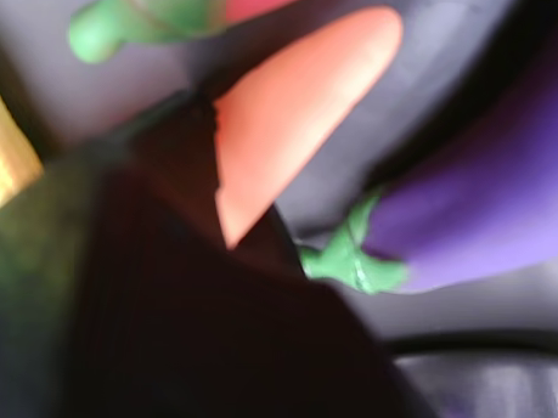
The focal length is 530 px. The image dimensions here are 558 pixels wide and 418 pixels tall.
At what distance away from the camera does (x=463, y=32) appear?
0.343ft

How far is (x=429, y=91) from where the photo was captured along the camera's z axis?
0.119 m

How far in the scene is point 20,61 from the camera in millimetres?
119

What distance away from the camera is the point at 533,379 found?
0.207 meters

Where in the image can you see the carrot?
[304, 105]

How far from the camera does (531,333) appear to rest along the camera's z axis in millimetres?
208

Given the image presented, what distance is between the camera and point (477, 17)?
101mm

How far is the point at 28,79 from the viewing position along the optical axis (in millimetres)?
123
